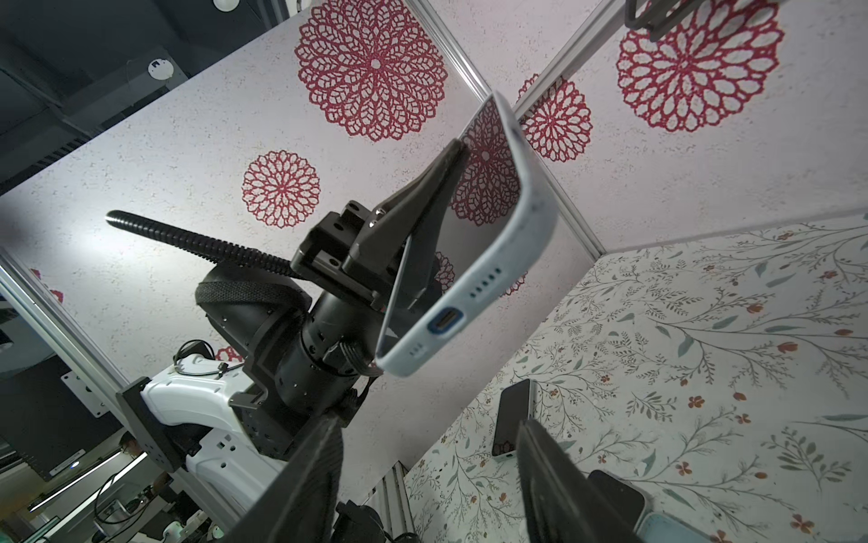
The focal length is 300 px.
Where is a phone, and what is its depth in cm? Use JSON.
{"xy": [520, 394], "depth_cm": 57.3}
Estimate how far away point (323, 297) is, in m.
0.202
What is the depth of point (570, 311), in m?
0.702
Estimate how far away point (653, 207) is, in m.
0.663
